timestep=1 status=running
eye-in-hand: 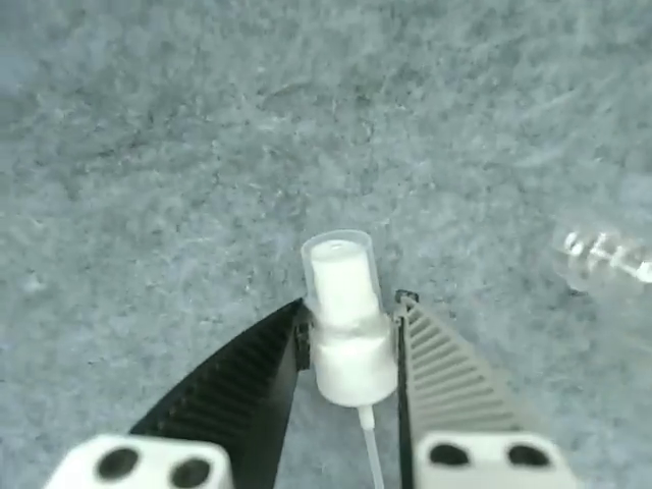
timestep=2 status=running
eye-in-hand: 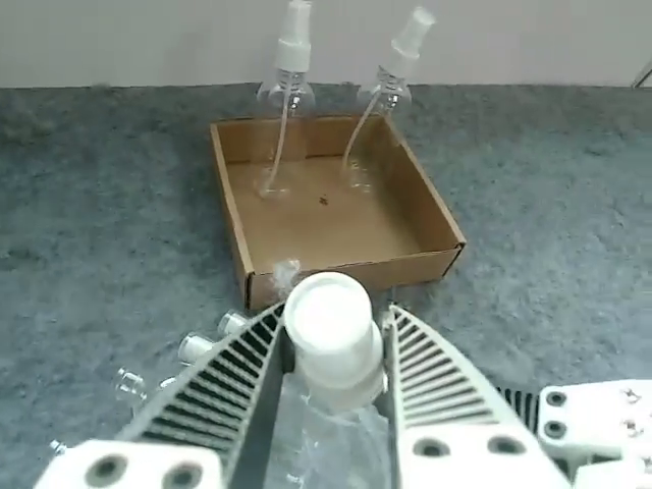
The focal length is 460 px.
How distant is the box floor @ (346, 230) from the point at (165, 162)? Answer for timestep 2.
0.190 meters

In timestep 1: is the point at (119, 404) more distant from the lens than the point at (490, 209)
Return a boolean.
True

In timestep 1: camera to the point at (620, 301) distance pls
0.128 meters

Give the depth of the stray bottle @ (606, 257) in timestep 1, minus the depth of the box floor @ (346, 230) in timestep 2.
-0.330 meters

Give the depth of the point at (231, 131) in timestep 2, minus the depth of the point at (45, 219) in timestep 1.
0.316 meters

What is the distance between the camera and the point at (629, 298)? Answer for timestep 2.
0.436 meters

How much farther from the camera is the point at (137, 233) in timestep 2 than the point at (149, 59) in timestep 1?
0.282 meters

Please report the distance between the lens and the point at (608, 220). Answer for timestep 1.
0.120 meters

